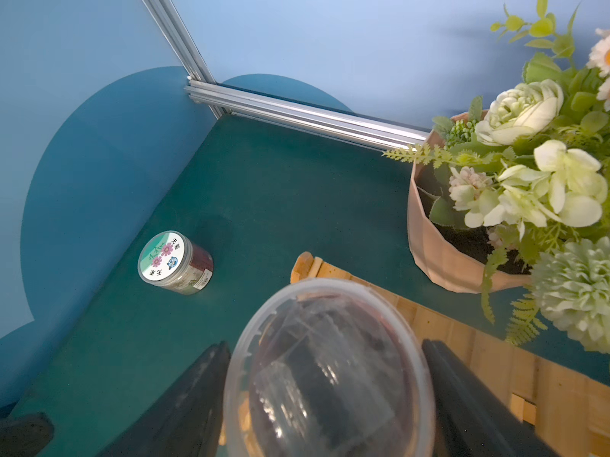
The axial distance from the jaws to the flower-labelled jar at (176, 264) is 262 mm.
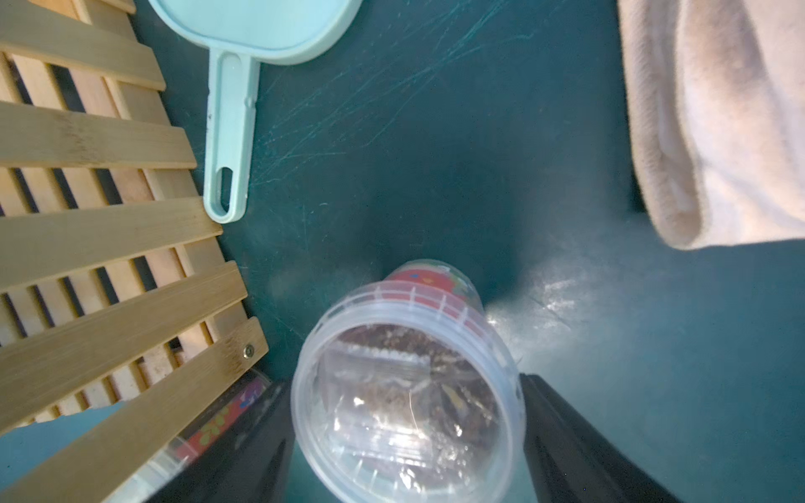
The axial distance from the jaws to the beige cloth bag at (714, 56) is 47 mm.
